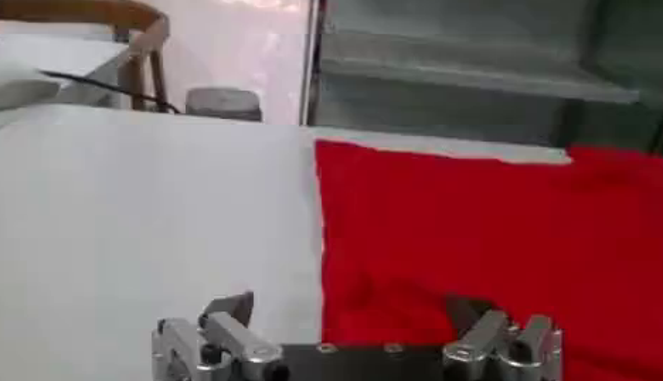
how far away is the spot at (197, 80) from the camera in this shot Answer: 6.0 feet.
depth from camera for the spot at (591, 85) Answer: 4.3 feet.
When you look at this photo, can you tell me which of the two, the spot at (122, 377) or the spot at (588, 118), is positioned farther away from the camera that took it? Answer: The spot at (588, 118).
